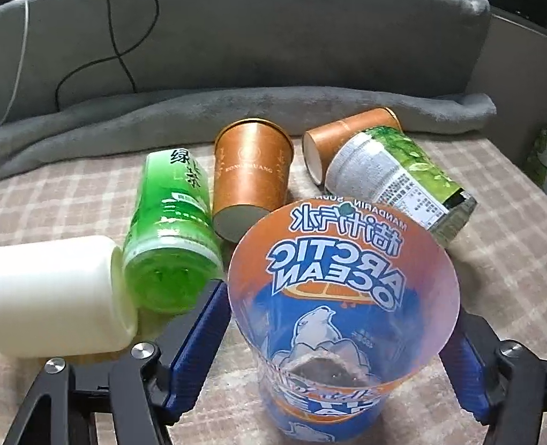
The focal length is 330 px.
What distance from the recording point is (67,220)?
271 millimetres

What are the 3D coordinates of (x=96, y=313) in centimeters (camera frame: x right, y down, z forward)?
(-9.8, 5.0, 15.7)

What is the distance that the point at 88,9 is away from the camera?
0.855 feet

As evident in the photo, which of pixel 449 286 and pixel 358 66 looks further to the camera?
pixel 358 66

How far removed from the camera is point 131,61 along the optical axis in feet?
1.042

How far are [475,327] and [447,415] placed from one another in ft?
0.421

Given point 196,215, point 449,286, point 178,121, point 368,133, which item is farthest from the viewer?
point 178,121

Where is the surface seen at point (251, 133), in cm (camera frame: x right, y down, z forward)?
(-1.9, -7.1, 25.9)

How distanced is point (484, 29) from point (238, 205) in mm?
450

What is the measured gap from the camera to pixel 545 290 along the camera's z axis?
219 millimetres

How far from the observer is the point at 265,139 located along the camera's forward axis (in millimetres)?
257

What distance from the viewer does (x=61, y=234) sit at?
10.15 inches

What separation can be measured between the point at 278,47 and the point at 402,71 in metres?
0.179

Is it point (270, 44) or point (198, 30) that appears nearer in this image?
point (198, 30)

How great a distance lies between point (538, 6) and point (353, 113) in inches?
66.87

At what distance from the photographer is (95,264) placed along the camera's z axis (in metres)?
0.163

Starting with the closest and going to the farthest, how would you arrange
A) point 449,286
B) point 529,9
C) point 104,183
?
point 449,286 → point 104,183 → point 529,9

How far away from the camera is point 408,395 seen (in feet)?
0.566

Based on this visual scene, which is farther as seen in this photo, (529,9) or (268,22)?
(529,9)

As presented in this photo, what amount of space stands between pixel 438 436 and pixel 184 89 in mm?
405

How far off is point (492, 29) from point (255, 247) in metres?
0.518

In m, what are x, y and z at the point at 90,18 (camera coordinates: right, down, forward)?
(-0.212, -0.211, 0.269)

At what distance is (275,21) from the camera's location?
32.2 cm
